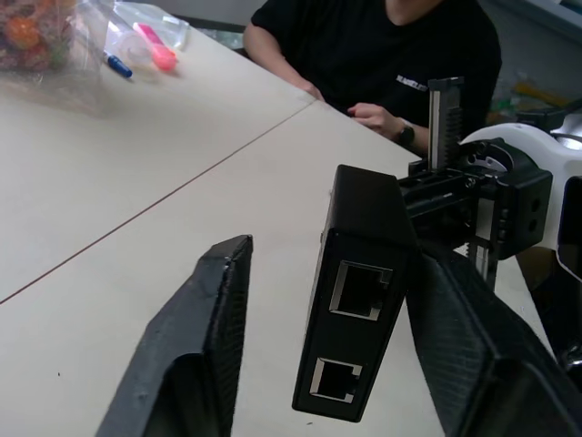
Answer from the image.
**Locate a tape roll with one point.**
not visible

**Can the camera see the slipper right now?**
no

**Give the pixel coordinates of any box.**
x=358, y=301

